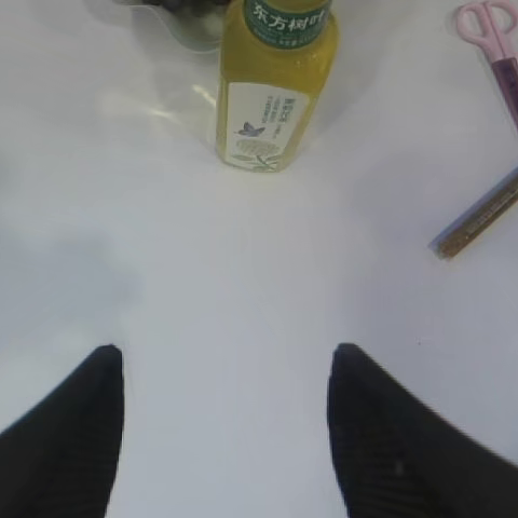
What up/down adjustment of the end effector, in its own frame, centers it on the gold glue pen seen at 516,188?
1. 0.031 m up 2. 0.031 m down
2
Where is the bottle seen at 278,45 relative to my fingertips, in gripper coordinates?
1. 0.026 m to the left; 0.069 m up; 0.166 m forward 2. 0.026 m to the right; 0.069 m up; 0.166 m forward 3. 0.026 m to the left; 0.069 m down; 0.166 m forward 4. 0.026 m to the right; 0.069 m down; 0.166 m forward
2
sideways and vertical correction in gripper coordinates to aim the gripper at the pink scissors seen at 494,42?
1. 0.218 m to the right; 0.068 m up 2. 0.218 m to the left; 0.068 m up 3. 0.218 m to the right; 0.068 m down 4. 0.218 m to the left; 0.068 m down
1
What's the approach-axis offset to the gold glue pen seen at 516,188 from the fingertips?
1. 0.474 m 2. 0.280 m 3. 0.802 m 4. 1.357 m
2
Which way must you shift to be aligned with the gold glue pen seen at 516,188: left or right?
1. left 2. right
2
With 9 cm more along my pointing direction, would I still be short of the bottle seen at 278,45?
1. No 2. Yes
2
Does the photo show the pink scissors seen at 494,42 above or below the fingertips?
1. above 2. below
1
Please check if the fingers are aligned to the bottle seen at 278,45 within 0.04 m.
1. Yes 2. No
2
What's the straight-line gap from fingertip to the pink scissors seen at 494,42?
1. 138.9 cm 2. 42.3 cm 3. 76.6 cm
2
